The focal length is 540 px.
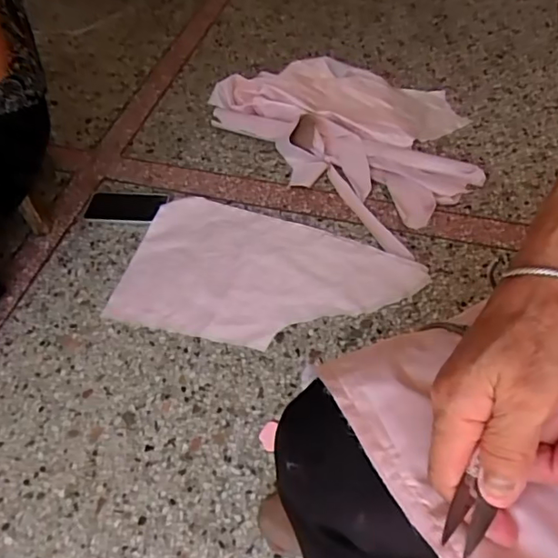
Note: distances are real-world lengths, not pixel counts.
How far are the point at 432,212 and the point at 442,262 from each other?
120 millimetres

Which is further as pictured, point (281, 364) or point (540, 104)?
point (540, 104)

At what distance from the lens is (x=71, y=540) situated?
73.7cm

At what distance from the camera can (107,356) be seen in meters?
0.889

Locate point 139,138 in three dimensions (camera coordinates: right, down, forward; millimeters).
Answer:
(-310, -314, 1192)

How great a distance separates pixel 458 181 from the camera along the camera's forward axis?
40.95 inches

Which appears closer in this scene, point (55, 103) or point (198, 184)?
point (198, 184)

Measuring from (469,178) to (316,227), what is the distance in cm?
32.1

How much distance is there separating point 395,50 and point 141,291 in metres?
0.901

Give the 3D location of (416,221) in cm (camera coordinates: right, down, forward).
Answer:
(26.3, -11.1, 101.1)

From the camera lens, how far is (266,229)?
1.010 meters

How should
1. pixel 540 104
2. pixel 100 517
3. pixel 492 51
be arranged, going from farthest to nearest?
pixel 492 51 → pixel 540 104 → pixel 100 517

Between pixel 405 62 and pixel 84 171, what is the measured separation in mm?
811

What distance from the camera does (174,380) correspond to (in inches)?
33.77

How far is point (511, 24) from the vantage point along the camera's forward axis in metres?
1.375

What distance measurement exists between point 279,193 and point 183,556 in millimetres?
651

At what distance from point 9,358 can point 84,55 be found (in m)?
0.886

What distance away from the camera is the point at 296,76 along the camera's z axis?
1.207 metres

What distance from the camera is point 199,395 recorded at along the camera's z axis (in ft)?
2.763

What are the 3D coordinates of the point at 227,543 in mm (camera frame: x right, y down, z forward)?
(-66, 345, 723)

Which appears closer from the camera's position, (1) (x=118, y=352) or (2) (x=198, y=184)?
(1) (x=118, y=352)

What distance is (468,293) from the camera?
909 millimetres

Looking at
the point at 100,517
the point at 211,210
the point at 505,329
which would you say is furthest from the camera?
the point at 211,210
